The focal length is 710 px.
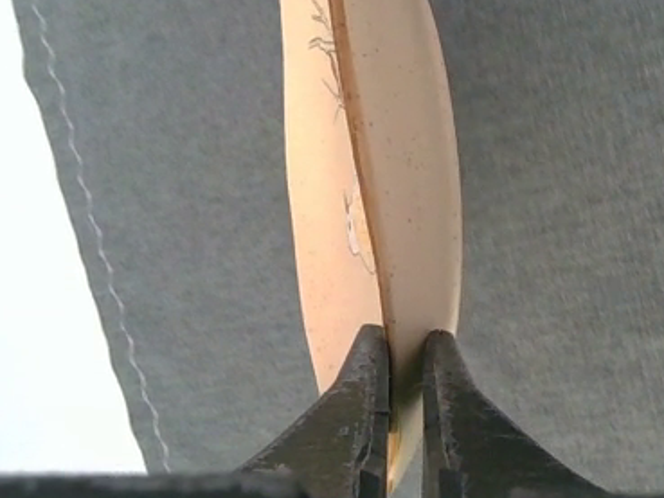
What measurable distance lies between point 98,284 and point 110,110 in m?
0.107

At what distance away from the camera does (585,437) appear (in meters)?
0.295

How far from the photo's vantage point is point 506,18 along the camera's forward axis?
11.36 inches

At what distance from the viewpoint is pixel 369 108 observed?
0.144m

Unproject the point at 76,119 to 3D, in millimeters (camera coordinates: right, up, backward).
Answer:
(-151, 77, -441)

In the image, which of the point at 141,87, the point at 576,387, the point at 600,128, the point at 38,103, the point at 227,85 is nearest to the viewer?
the point at 600,128

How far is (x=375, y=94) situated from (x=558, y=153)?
0.163 metres

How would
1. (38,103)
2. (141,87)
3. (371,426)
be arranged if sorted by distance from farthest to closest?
1. (38,103)
2. (141,87)
3. (371,426)

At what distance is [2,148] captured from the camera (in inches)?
19.00

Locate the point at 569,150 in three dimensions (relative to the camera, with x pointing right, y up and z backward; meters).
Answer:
(0.098, 0.041, -0.281)

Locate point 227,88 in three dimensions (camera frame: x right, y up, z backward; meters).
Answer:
(-0.053, 0.083, -0.375)

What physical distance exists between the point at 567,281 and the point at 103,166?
0.281m

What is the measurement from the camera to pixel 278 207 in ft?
1.205

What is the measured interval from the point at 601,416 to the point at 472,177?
0.388ft

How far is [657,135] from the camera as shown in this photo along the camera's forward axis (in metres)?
0.262

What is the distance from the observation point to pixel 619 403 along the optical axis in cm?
28.4

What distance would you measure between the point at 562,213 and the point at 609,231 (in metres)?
0.021

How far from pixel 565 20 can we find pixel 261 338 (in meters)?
0.222

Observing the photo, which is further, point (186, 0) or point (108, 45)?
point (108, 45)

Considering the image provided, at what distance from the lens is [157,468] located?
0.447m

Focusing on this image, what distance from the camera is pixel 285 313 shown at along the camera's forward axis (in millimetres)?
375

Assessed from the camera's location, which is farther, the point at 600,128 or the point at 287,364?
the point at 287,364

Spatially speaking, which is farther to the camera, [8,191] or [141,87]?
[8,191]
